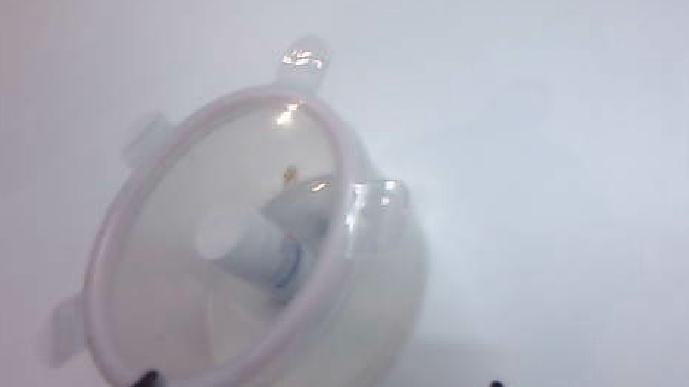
Input: To get the lid centred in the shot as soon as possible, should the camera turn left or right? Return JSON.
Output: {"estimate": "left"}
Input: In the camera's view, shifting the gripper which way, left or right, would narrow the sideways gap to the bottle located at (277, 255)? Return JSON.
Output: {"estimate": "left"}
Input: A crop window starts centred on the image; to bring it closer to the lid, should it slide right or left? Return JSON.
Output: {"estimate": "left"}
Input: Which word, left or right, makes 'the bottle located at (277, 255) is not to the ___ of the gripper' true from the camera's view? Return JSON.
Output: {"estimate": "right"}
